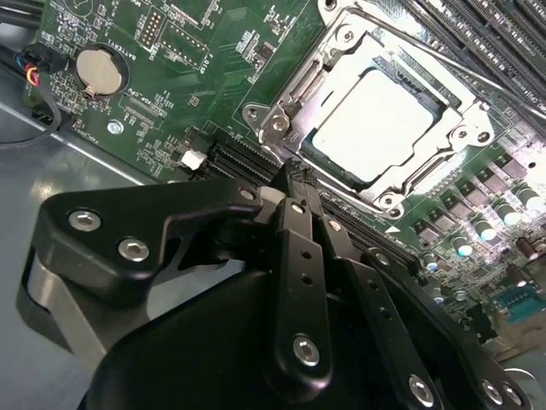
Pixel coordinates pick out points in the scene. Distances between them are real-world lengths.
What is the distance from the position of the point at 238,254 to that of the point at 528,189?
0.155m

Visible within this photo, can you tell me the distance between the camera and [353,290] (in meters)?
0.089

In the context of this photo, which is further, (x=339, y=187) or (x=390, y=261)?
(x=339, y=187)

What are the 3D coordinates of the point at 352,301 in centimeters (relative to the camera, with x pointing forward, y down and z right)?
(8.8, 2.5, 2.1)

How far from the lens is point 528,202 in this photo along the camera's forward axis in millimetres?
166

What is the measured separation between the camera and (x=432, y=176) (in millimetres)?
171

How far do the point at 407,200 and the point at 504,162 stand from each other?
0.047m

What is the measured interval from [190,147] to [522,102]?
0.148m

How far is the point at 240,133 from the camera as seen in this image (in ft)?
0.544

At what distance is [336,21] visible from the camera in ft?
0.432

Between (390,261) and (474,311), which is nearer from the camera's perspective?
(390,261)

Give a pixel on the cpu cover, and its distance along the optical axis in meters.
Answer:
(337, 64), 0.138 meters

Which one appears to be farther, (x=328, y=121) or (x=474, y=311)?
(x=474, y=311)

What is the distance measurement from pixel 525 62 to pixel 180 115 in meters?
0.151

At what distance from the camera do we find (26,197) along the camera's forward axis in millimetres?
141

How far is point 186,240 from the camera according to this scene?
0.094 meters

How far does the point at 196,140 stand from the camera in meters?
0.152

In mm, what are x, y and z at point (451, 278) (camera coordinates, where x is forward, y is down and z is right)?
(211, 47, 113)
